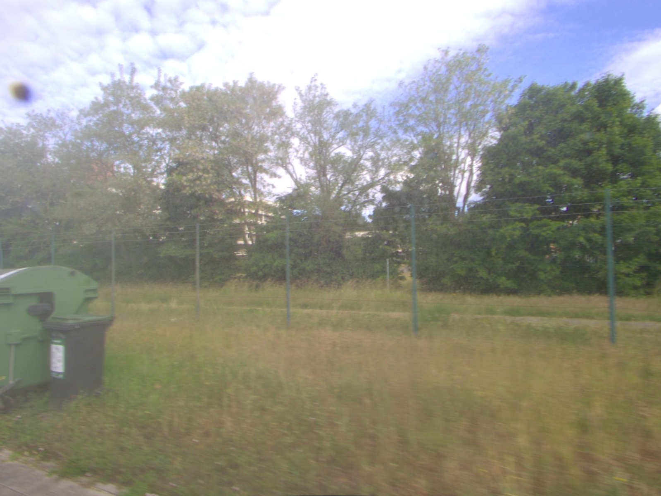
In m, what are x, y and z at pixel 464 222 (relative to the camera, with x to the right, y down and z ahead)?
(6.26, -1.11, 18.99)

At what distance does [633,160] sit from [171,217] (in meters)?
25.8

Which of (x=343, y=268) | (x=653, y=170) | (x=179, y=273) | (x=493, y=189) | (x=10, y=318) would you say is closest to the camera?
(x=10, y=318)

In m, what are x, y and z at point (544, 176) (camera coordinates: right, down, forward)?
(8.89, -2.86, 16.98)

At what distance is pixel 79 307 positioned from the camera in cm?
450

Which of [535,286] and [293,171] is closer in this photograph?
[535,286]

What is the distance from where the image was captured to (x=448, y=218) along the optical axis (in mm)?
21546

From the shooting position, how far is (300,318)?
10571mm

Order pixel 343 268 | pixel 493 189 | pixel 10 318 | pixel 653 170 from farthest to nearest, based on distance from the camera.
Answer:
pixel 343 268 > pixel 493 189 > pixel 653 170 > pixel 10 318

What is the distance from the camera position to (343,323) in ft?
30.2

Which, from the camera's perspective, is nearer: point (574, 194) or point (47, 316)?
point (47, 316)

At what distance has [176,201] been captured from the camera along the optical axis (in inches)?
1050

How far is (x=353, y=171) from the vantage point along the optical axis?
75.6 ft

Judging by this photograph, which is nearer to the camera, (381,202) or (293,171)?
(293,171)

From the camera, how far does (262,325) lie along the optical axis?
838 centimetres

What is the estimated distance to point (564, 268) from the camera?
18.1m

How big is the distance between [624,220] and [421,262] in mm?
8061

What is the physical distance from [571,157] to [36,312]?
18.8 m

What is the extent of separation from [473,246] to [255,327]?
47.9 feet

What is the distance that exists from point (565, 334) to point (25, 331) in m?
7.98

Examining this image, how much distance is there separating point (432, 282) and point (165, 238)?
1751cm

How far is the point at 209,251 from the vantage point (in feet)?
78.8

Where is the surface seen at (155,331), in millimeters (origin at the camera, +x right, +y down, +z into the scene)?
(-3598, 1658, 8298)
